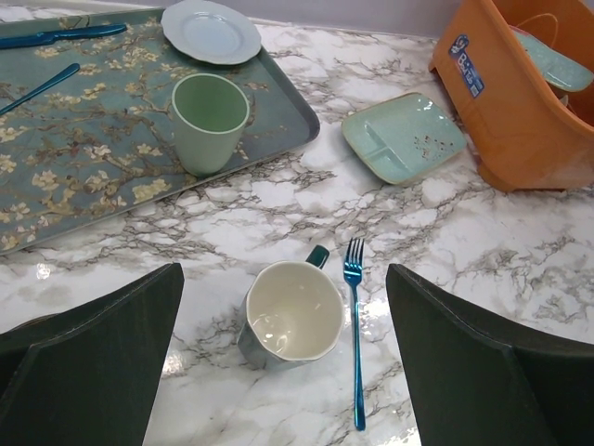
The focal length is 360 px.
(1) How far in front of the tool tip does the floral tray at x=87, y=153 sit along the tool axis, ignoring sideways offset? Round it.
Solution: ~25cm
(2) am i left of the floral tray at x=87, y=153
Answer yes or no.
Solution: no
